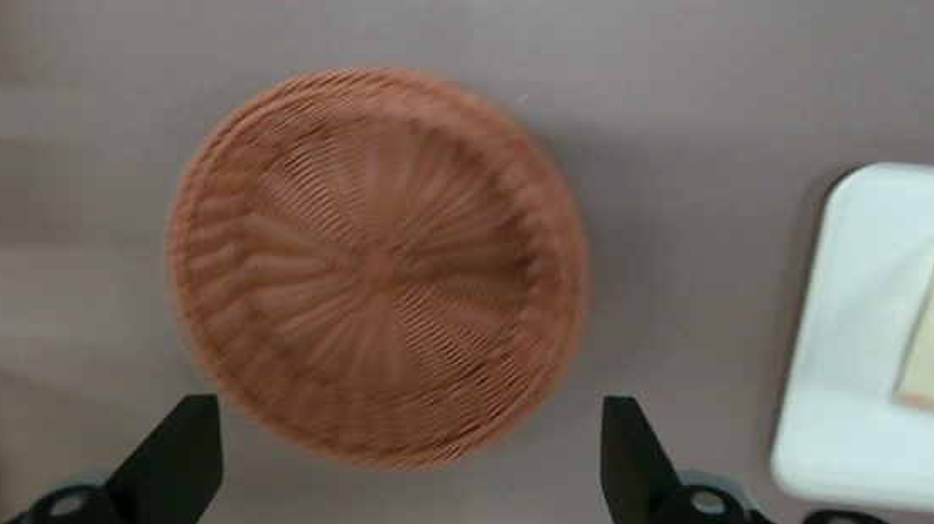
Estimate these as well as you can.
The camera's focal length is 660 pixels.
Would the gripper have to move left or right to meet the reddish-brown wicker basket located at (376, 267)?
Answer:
From what I can see, left.
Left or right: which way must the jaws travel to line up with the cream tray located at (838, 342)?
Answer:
It's right for the cream tray located at (838, 342).
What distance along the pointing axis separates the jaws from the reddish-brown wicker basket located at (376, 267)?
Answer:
Still 32.2 cm.
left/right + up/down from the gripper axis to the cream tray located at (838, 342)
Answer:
The in-plane displacement from the gripper axis to the cream tray located at (838, 342) amounts to 29.6 cm to the right and 11.0 cm down.
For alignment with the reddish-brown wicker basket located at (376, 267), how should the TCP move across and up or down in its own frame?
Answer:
Move the gripper 5.2 cm to the left and 5.4 cm down.
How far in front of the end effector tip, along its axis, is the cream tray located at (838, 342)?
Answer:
31.1 cm along the approach axis.
